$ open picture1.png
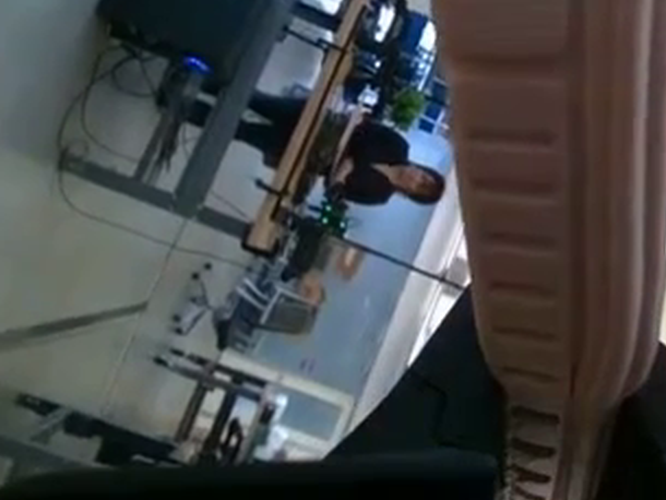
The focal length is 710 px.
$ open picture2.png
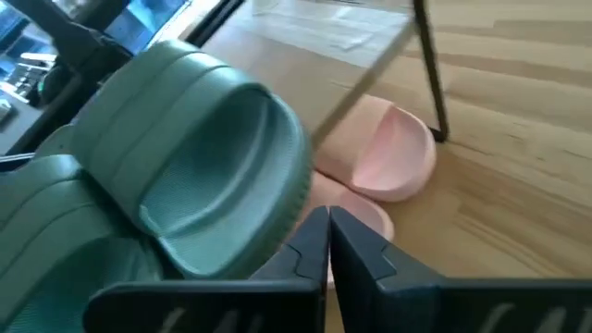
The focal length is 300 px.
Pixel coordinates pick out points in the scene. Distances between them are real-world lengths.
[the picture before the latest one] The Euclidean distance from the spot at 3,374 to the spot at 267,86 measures 174 cm.
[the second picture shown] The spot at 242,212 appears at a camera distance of 15 cm.
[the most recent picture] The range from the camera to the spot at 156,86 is 16 cm.
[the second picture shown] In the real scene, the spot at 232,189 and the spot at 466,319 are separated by 13 cm, point to point.
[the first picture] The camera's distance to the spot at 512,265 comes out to 7 cm.
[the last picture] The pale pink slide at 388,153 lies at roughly 29 cm from the camera.
